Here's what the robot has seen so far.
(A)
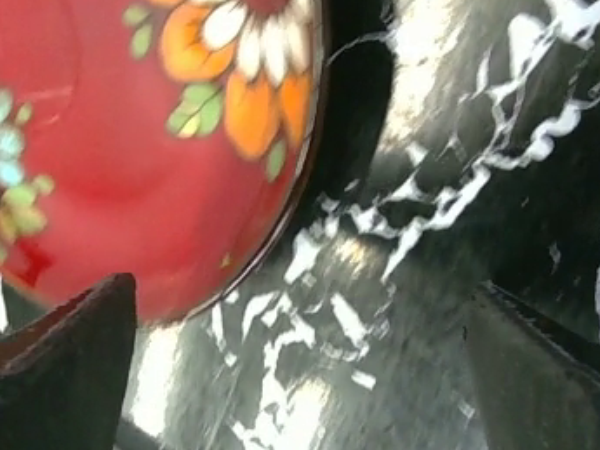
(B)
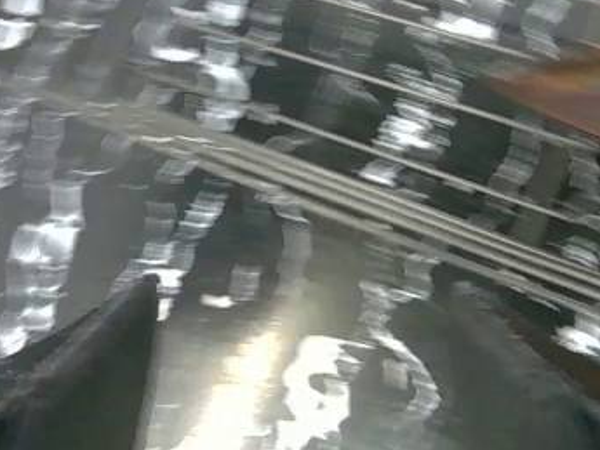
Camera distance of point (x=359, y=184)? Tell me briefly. Maybe 321mm.
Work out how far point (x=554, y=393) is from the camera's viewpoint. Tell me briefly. I'd say 86mm.
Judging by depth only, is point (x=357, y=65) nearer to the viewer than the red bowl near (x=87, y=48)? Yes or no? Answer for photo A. yes
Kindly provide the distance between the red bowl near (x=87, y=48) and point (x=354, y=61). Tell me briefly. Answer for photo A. It comes to 77mm.
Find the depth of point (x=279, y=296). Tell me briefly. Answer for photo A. Depth: 184mm.
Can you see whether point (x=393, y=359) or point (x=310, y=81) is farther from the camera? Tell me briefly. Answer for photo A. Probably point (x=393, y=359).
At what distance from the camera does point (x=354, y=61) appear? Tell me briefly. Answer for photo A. Depth: 154mm.
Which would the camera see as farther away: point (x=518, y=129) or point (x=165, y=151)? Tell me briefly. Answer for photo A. point (x=165, y=151)
